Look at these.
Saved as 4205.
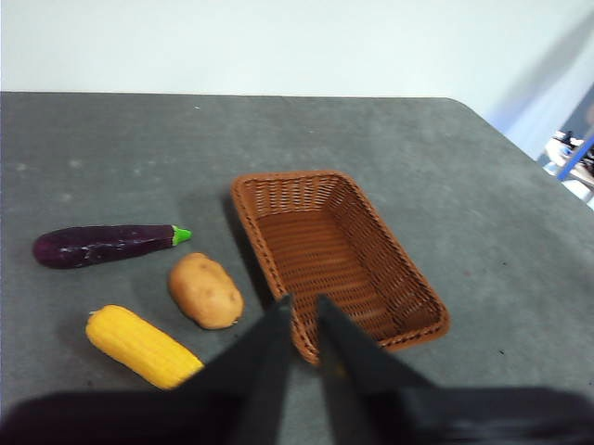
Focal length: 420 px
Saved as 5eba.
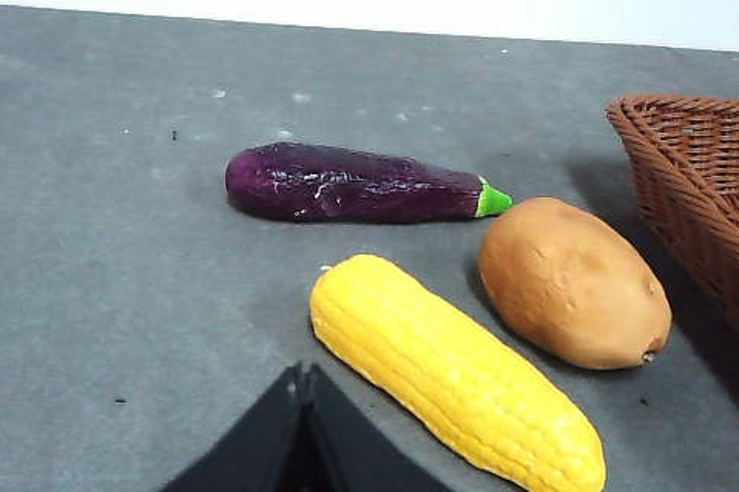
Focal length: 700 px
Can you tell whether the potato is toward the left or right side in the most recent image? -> right
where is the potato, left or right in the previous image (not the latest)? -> left
